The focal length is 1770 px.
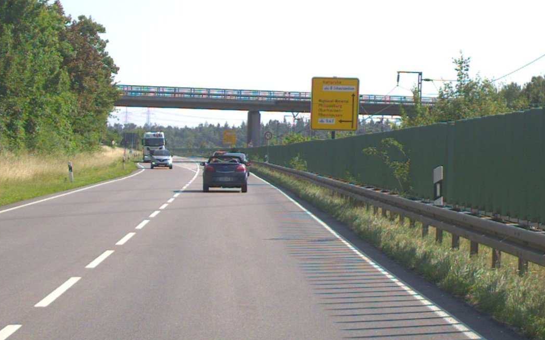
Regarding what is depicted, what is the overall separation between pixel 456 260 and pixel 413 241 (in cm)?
630

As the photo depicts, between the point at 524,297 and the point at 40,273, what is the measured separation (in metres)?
7.29

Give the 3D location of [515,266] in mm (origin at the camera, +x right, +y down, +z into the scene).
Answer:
(2958, 1165, 21646)

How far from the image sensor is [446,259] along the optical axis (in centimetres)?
2441

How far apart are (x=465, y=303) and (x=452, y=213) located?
30.2 feet

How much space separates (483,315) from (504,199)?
515cm

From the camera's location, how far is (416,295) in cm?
1922

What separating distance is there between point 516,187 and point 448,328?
5442 mm

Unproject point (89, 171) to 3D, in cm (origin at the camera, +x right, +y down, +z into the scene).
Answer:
(-794, 9, 7701)

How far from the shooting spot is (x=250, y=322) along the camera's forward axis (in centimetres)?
1620

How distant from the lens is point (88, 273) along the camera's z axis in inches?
894

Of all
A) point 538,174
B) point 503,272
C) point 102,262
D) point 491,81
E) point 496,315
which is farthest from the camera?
point 491,81

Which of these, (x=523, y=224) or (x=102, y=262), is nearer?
(x=523, y=224)

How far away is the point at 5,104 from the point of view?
7828 cm

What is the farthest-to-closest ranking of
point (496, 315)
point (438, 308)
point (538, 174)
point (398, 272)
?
point (398, 272)
point (538, 174)
point (438, 308)
point (496, 315)

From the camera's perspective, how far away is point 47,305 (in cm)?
1795

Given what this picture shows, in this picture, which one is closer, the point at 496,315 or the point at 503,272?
the point at 496,315

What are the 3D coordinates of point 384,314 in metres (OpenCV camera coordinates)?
(1.07, 1.37, 16.92)

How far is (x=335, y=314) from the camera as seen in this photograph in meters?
16.9

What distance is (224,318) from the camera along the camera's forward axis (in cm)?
1656

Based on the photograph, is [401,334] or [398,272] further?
[398,272]

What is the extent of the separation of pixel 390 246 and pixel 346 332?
14.1m

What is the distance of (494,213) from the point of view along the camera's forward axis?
74.5 ft
